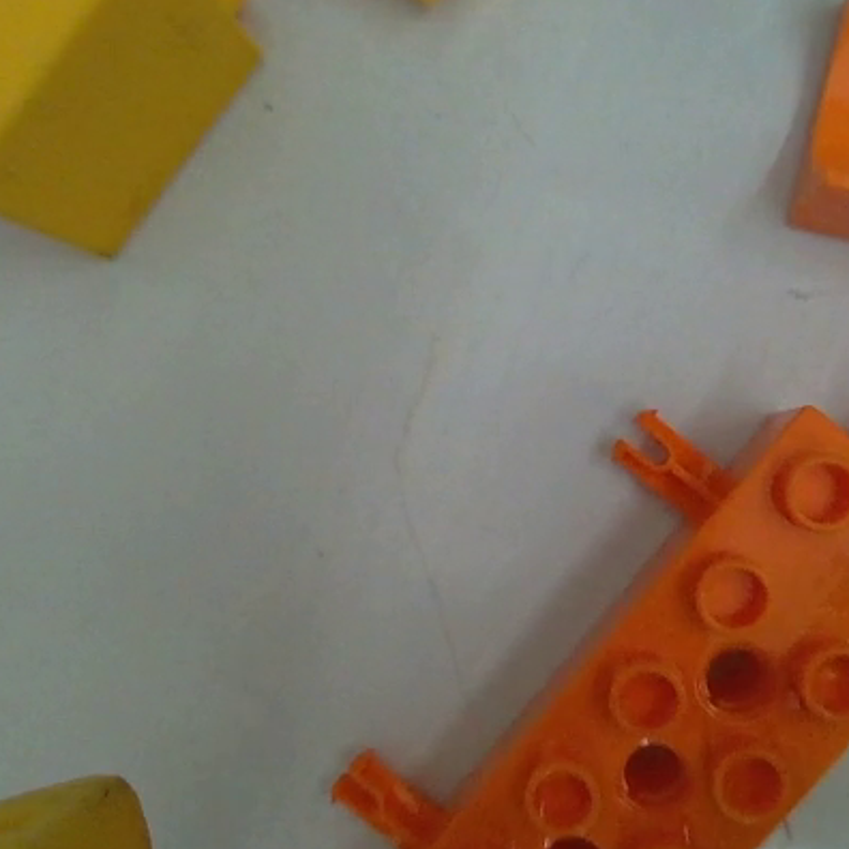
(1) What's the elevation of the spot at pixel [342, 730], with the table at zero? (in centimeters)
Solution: 0.0 centimeters.
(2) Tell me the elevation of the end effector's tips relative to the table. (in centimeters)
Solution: 3.1 centimeters.
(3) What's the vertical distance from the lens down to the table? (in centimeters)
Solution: 12.2 centimeters.
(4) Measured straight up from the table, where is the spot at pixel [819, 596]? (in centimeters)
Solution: 1.9 centimeters.
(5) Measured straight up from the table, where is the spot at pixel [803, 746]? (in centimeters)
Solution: 1.9 centimeters.
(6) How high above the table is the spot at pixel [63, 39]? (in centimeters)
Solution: 3.1 centimeters.
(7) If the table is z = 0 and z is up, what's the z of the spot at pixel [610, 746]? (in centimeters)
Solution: 1.9 centimeters.
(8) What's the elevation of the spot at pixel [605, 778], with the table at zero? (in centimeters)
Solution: 1.8 centimeters.
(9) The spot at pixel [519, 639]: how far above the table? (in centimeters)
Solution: 0.0 centimeters.
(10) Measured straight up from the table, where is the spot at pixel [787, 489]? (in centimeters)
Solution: 2.1 centimeters.
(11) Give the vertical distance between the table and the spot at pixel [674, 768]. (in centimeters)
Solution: 1.5 centimeters.
